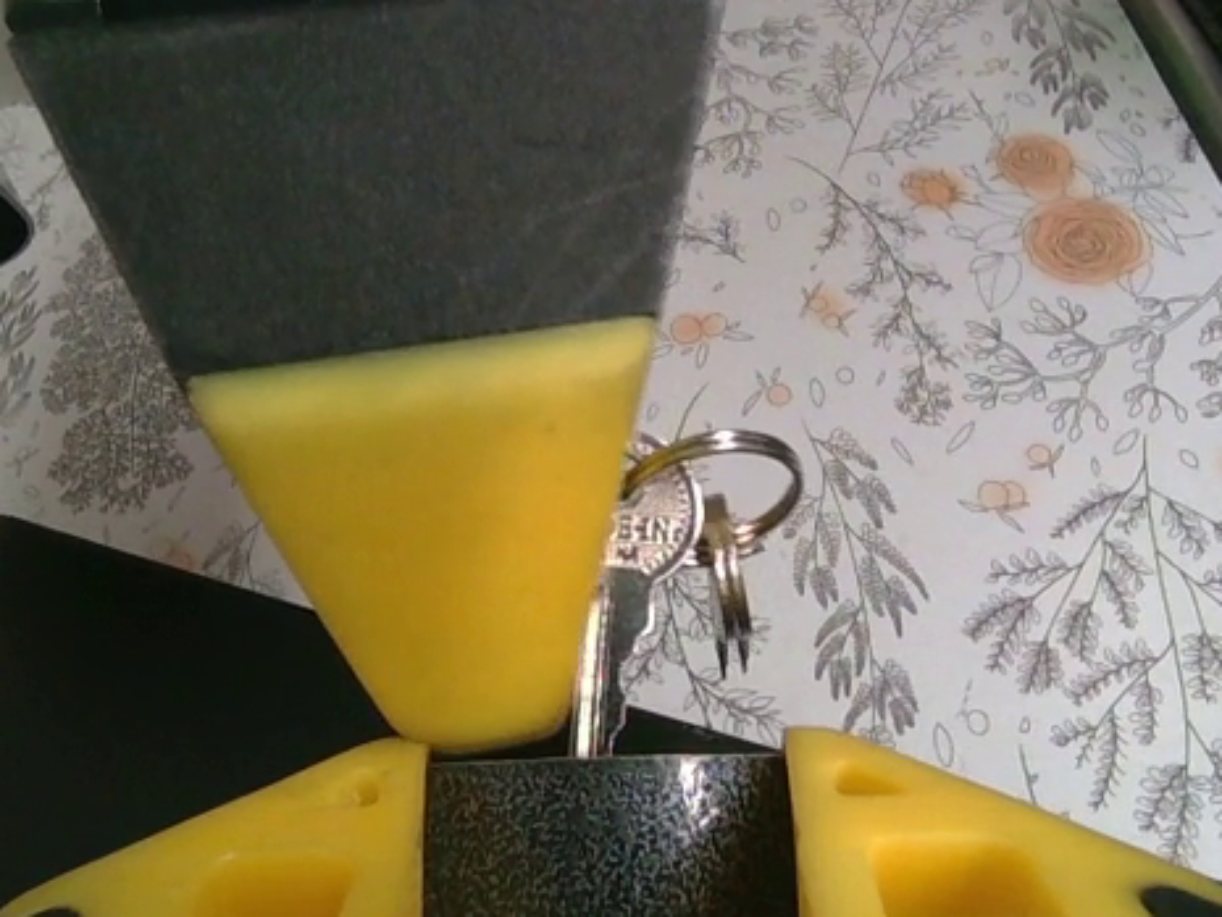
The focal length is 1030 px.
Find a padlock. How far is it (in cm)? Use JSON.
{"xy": [605, 913], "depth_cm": 7.8}
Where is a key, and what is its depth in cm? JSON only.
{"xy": [621, 581], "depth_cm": 9.8}
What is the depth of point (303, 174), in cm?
8.0
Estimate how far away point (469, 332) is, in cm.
7.7
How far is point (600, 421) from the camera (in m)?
0.08
